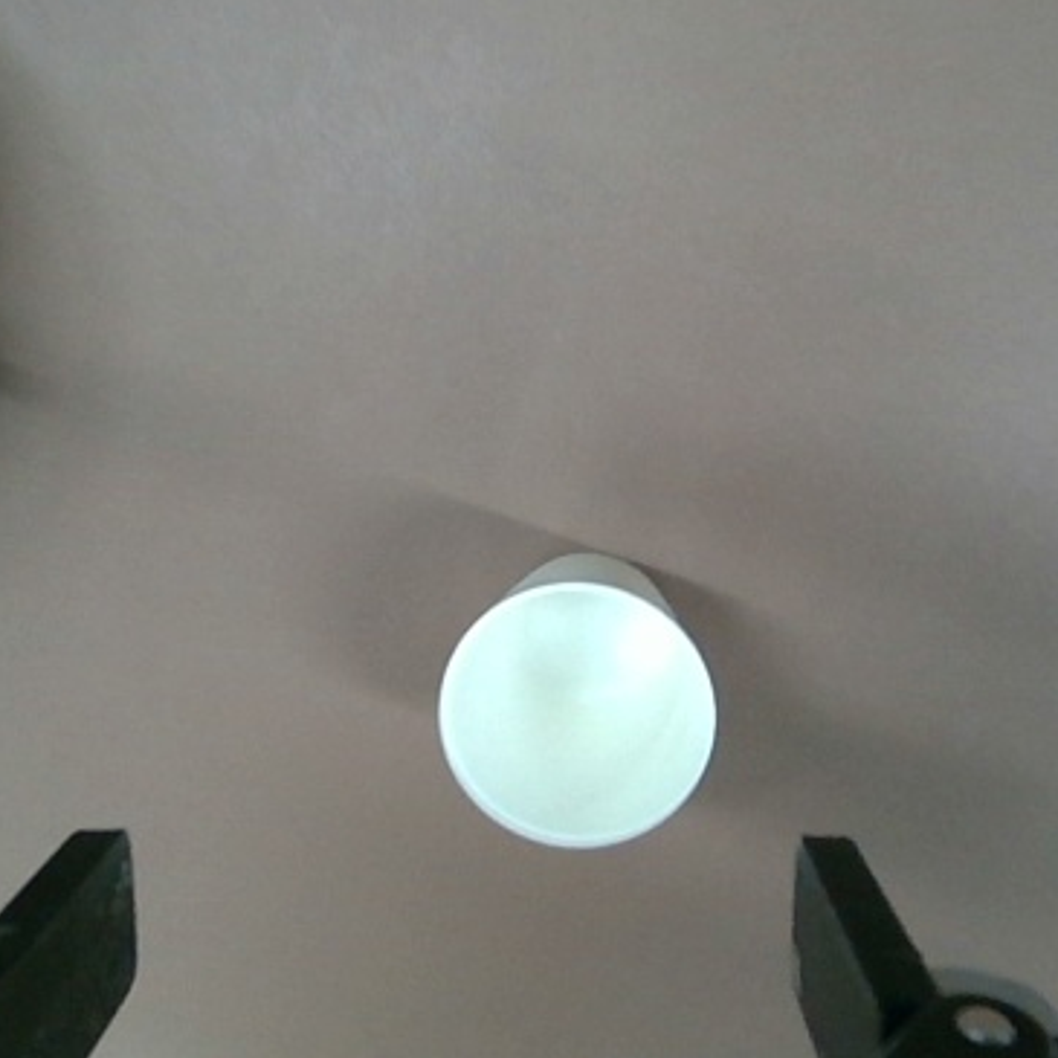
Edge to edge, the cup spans 8 centimetres.
